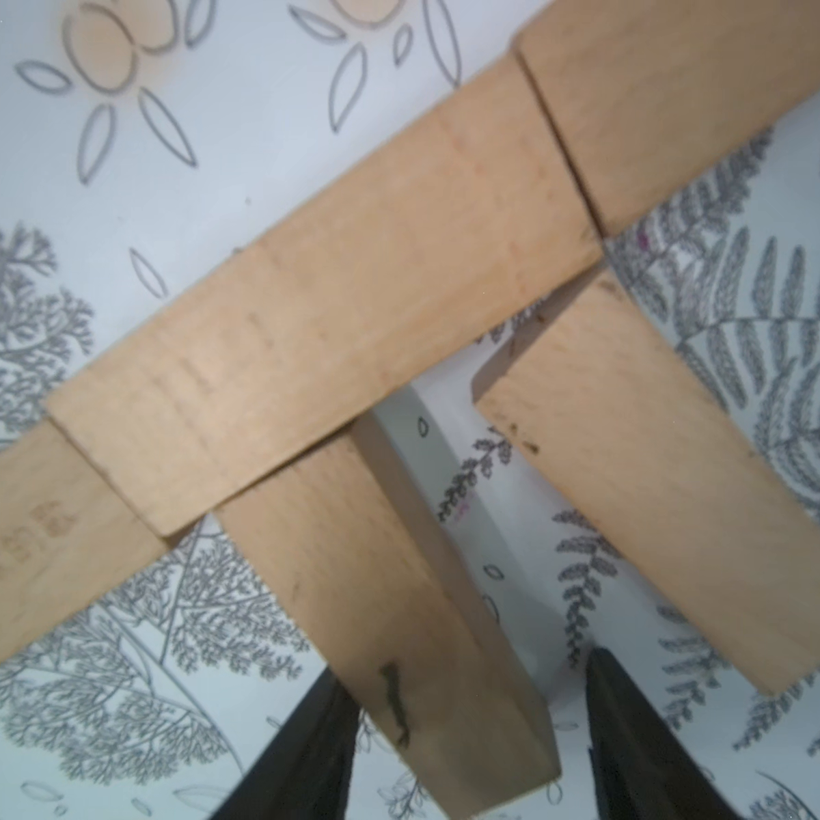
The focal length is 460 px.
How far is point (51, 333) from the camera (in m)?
0.075
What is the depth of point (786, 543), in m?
0.073
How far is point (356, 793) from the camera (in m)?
0.108
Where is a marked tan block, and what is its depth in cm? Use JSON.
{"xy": [598, 402], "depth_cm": 6.5}
